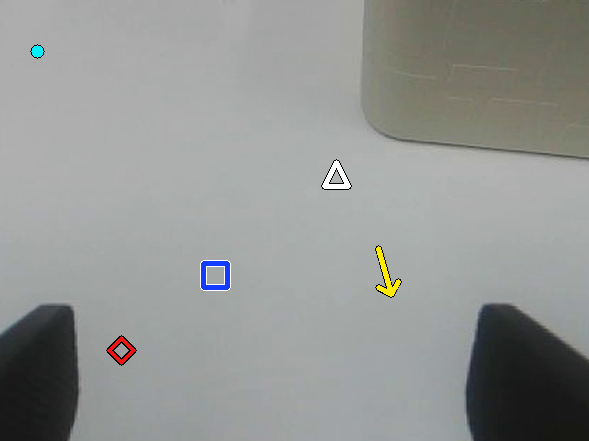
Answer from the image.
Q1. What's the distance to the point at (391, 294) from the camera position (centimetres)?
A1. 42.2 cm.

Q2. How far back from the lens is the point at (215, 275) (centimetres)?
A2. 42.4 cm.

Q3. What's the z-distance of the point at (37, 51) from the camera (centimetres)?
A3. 52.8 cm.

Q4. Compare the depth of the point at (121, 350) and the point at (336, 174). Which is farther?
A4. The point at (336, 174).

